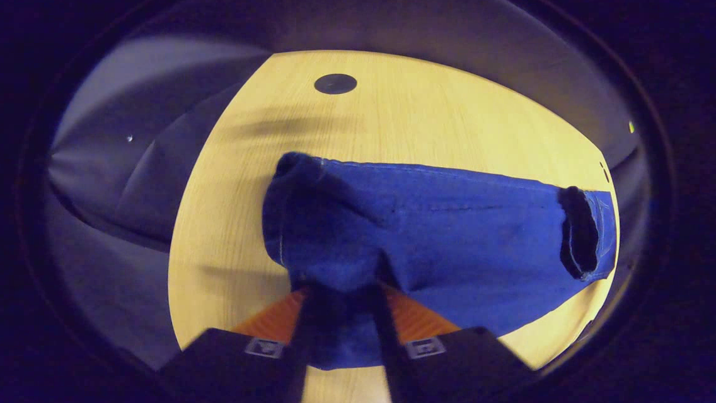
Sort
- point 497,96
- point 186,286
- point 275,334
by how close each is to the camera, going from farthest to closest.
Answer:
1. point 497,96
2. point 186,286
3. point 275,334

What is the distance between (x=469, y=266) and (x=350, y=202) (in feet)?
0.374

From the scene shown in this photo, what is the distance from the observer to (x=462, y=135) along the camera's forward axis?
0.184 m

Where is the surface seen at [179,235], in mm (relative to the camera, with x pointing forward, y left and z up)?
(137, 173, -38)

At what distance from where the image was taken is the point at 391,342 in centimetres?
7.0

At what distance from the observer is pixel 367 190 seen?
6.01 inches

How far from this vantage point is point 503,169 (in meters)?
0.174

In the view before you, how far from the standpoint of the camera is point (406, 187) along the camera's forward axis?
0.512 ft

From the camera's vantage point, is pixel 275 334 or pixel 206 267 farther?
pixel 206 267

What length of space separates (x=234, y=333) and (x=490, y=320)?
190 mm

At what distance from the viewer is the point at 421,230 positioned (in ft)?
0.494

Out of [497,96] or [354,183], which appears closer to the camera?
[354,183]

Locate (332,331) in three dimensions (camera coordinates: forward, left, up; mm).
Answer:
(117, 17, -107)

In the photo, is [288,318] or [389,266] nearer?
[288,318]

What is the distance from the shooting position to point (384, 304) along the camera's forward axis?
108mm

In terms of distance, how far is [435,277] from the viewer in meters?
0.135

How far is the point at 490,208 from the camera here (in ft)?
0.518

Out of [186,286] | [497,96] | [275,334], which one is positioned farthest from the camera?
[497,96]

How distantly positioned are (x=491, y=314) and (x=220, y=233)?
0.828ft

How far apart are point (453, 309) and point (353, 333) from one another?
81 millimetres

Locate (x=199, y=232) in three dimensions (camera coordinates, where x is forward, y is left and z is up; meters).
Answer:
(0.140, 0.144, -0.032)

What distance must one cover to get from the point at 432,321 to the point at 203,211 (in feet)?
0.664

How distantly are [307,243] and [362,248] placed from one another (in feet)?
0.135
